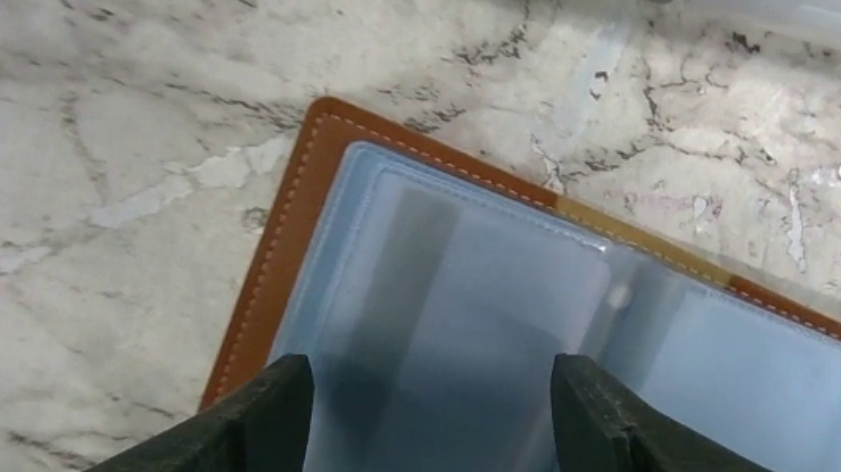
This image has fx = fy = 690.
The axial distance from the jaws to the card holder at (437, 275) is 2.0 cm.
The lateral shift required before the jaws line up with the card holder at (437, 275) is 0.1 cm to the right.
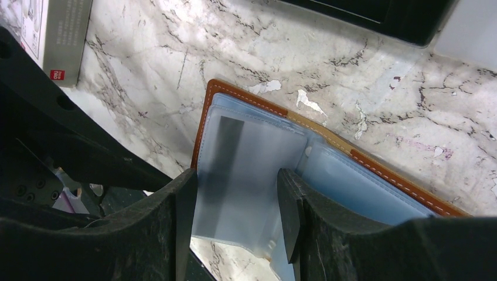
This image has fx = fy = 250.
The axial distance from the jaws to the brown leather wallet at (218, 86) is 5.7 cm.
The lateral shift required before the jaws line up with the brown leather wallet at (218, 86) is 1.4 cm to the left.
